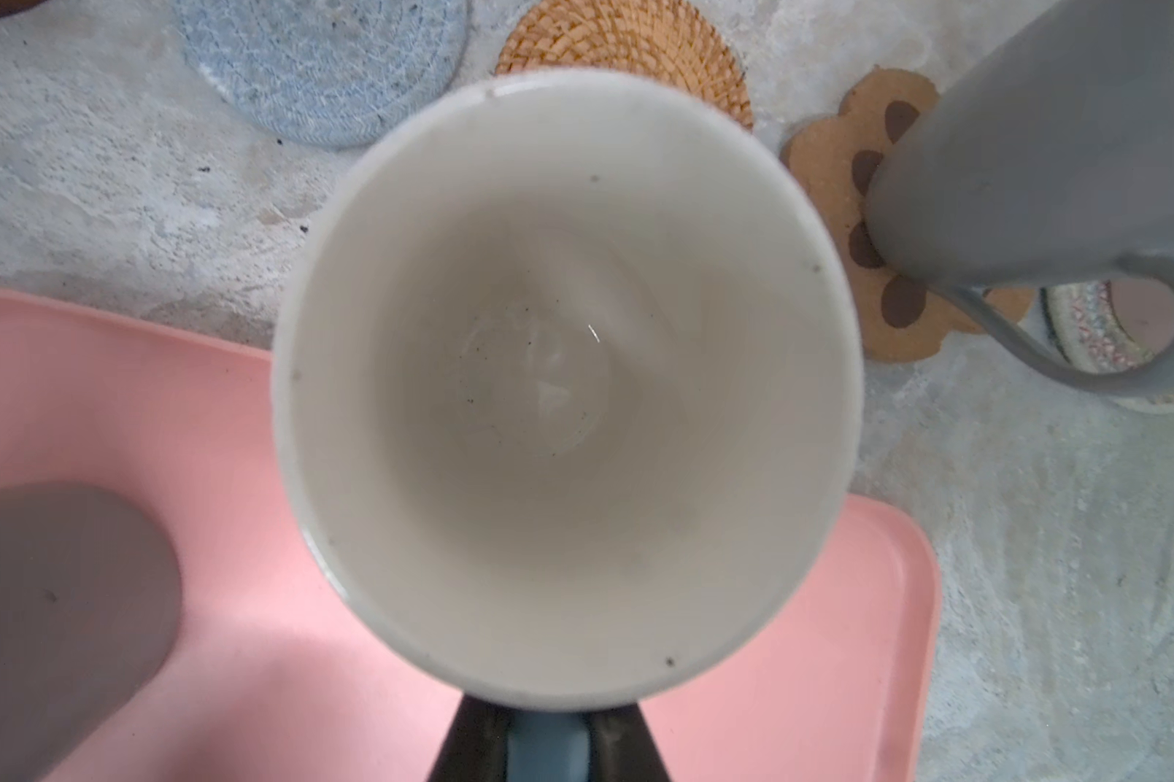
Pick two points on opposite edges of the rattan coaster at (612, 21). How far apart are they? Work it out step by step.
Actual span ≈ 9.1 cm
Edge pixels: (526, 15), (737, 62)
Apparent span = √((737 − 526)² + (62 − 15)²) = 216 px
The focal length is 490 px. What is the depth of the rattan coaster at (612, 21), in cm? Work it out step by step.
Depth = focal length × actual span ÷ apparent span = 490 × 9.1 ÷ 216 = 20.6 cm
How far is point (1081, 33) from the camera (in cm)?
12.7
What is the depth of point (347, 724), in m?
0.18
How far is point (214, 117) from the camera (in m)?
0.18
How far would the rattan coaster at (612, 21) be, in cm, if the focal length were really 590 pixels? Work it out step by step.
Depth = focal length × actual span ÷ apparent span = 590 × 9.1 ÷ 216 = 24.9 cm
